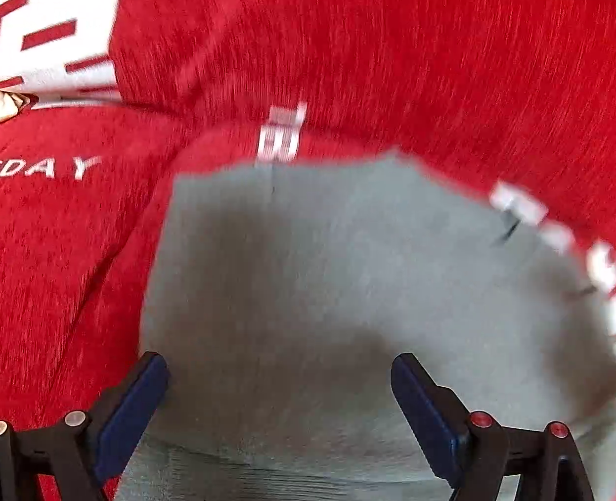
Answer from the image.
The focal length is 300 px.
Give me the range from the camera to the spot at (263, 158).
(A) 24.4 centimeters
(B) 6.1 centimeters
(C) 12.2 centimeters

A

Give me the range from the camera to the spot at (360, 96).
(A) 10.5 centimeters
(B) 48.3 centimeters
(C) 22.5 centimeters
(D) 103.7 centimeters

C

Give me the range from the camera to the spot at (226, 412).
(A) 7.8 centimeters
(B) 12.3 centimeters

B

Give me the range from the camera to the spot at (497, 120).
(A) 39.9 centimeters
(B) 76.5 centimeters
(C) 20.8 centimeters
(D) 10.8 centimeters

C

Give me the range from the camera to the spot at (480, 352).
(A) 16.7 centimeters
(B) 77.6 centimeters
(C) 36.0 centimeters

A

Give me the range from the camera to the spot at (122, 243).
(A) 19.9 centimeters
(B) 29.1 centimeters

A

